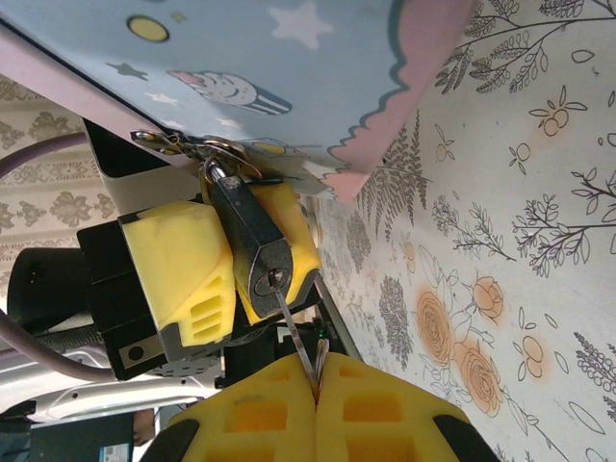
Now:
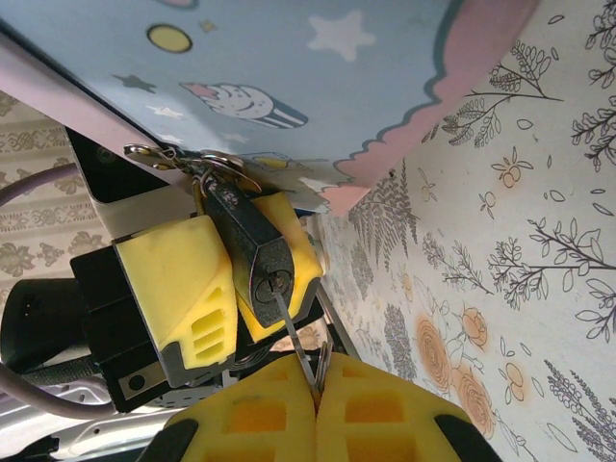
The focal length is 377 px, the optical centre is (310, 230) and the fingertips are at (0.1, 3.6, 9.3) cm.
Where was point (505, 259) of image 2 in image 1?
[536, 220]
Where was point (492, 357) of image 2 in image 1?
[506, 330]
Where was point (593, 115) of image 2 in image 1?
out of view
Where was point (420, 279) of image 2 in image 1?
[425, 248]
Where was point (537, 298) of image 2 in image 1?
[573, 263]
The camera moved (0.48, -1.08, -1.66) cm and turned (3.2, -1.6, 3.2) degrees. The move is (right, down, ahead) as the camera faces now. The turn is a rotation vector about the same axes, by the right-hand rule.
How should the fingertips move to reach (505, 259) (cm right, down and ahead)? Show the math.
In image 1: (536, 220)
Lens distortion: small
With the camera's turn undone = (536, 220) rotated by (-3.2, 1.6, -3.2) degrees = (550, 228)
Parallax in x = 550 - 505 = 45 px
Pixels from centre = 550 - 310 = 240 px
Depth = (focal length × move right - pixels from centre × move ahead) / parallax = (377 × 0.48 - 240 × (-1.66)) / 45 = (180.96 - (-398.4)) / 45 = 579.36 / 45 = 12.9 cm
Right of the camera = (x - centre x) × depth / focal length = (505 - 310) × 12.9 / 377 = 6.7 cm
Down from the camera = (y - centre y) × depth / focal length = (259 - 230) × 12.9 / 377 = 1.0 cm
Offset = (right, down, depth) - fingertips = (6.7, 1.0, 12.9) - (0.1, 3.6, 9.3) = (6.6, -2.6, 3.6) cm
Between the fingers? no
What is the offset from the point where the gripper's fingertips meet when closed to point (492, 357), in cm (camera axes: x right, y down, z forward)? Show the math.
In image 1: (506, 330)
Lens distortion: small
With the camera's turn undone = (506, 330) rotated by (-3.2, 1.6, -3.2) degrees = (529, 343)
Parallax in x = 529 - 492 = 37 px
Pixels from centre = 529 - 310 = 219 px
Depth = (focal length × move right - pixels from centre × move ahead) / parallax = (377 × 0.48 - 219 × (-1.66)) / 37 = (180.96 - (-363.54)) / 37 = 544.5 / 37 = 14.7 cm
Right of the camera = (x - centre x) × depth / focal length = (492 - 310) × 14.7 / 377 = 7.1 cm
Down from the camera = (y - centre y) × depth / focal length = (357 - 230) × 14.7 / 377 = 5.0 cm
Offset = (right, down, depth) - fingertips = (7.1, 5.0, 14.7) - (0.1, 3.6, 9.3) = (7.0, 1.4, 5.4) cm
Between the fingers? no
